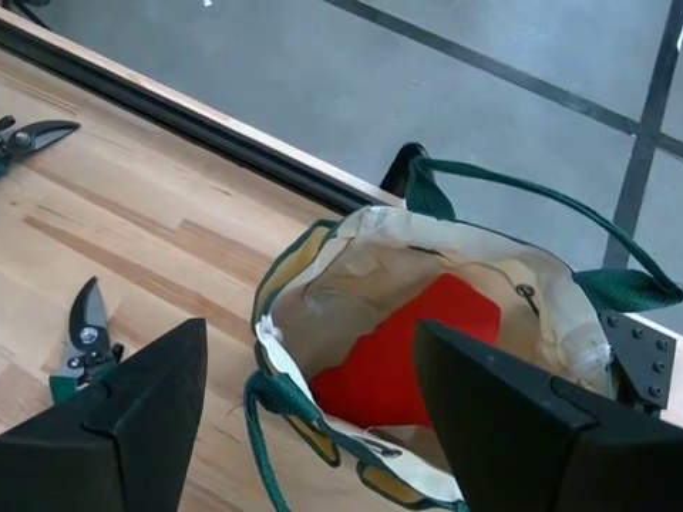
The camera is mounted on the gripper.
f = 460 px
### Which way across the photo must the green-handled pruner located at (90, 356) be dragged so that it reaches the gardening bag located at (362, 262)? Answer right or left.
right

### in the picture, is the gardening bag located at (362, 262) down or up relative to the green-handled pruner?
up

